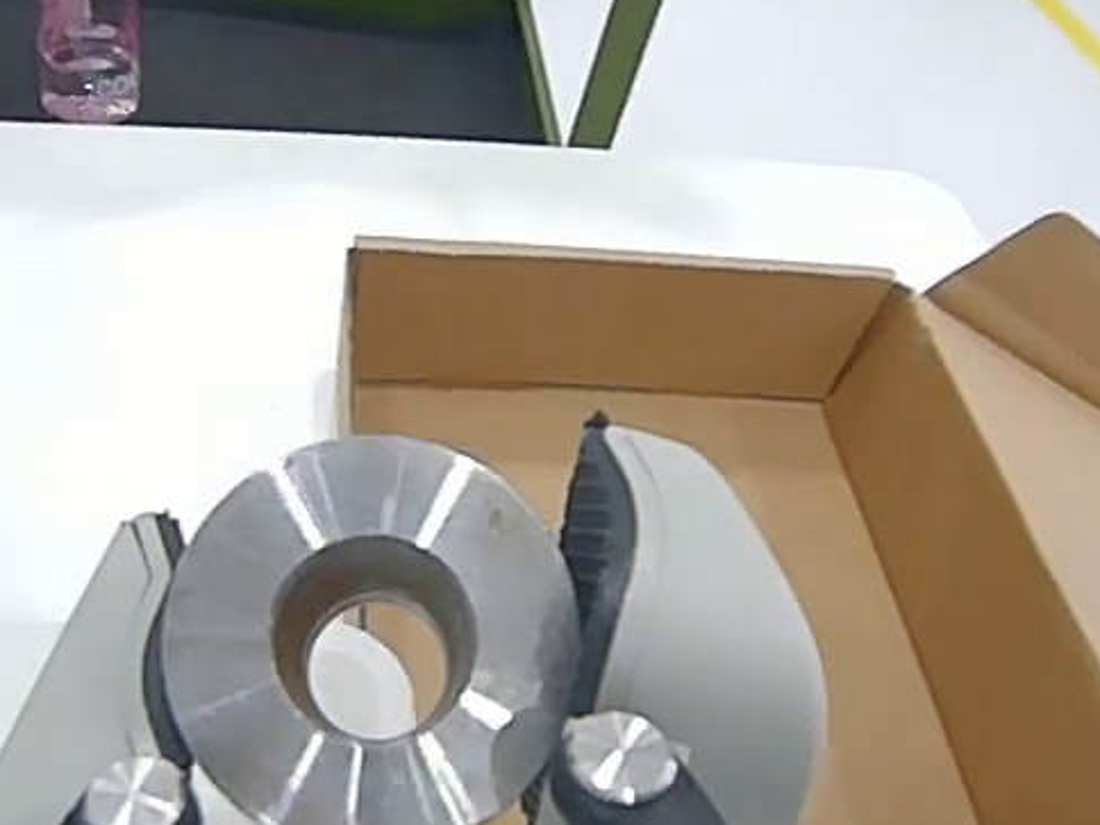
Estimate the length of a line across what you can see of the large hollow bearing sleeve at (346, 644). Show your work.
Actual size ≈ 4.1 cm
Opposite edges: (160, 644), (573, 644)
Size in the image = 573 − 160 = 413 px
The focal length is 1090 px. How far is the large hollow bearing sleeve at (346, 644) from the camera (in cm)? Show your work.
Depth = focal length × actual size / size in the image = 1090 × 4.1 / 413 = 10.8 cm
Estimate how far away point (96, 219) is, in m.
0.477
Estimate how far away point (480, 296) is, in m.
0.404
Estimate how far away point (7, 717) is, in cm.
26.5
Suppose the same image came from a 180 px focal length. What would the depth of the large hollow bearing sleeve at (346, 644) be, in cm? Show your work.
Depth = focal length × actual size / size in the image = 180 × 4.1 / 413 = 1.8 cm
